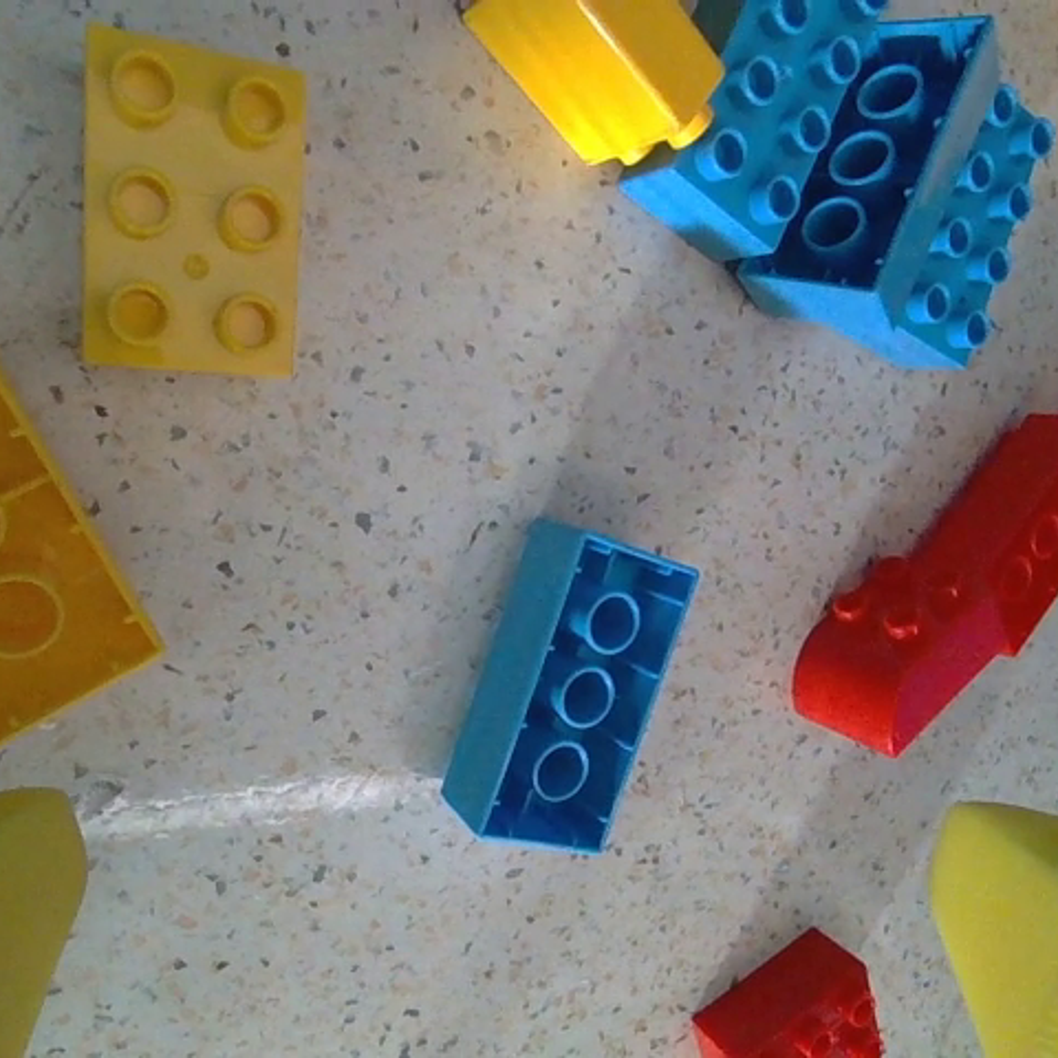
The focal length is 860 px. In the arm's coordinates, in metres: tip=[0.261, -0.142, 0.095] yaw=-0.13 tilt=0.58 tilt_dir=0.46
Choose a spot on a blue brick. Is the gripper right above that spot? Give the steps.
Blue brick: at (569, 682)
Where the gripper would land: (297, 639)
Gap right in the image ≈ 0.049 m
Gap up in the image ≈ -0.009 m
Image right, in the arm's axes = (cos(yaw), sin(yaw)) = (cos(-0.13), sin(-0.13)) = (0.992, -0.130)
Image up, in the arm's axes = (-sin(yaw), cos(yaw)) = (0.130, 0.992)
Move = gap right · image right + gap up · image up = 0.049 · (0.992, -0.130) + (-0.009) · (0.130, 0.992) = (0.047, -0.015) m
New position = tip + move = (0.261, -0.142) + (0.047, -0.015) = (0.308, -0.157) m
Distance to move = √(0.047² + (-0.015)²) = 0.049 m
Lined up (within 0.02 m)? 0.049 ≥ 0.02, so no
